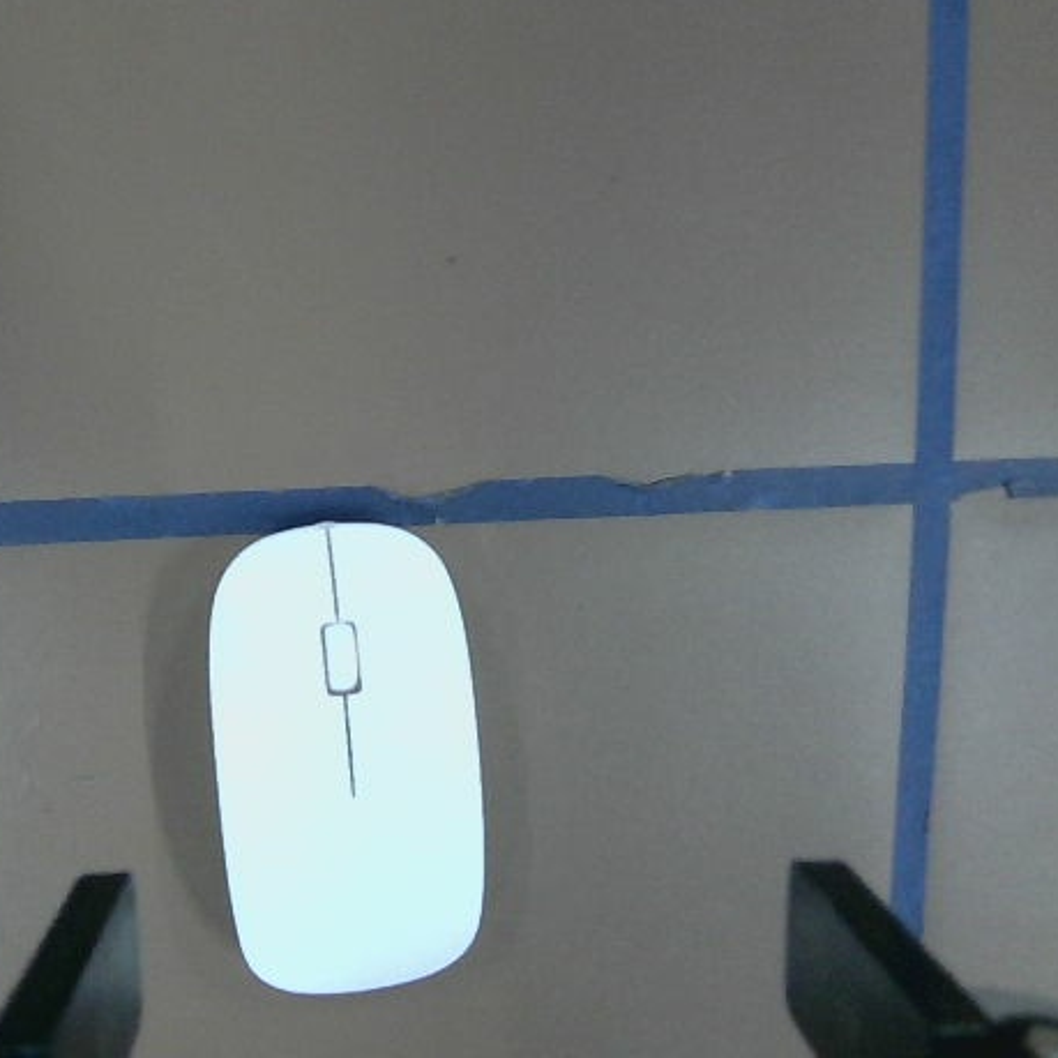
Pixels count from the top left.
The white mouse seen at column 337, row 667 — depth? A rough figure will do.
About 23 cm.
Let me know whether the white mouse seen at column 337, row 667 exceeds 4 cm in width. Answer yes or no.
yes
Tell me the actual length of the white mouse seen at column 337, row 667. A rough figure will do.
It comes to about 11 cm.
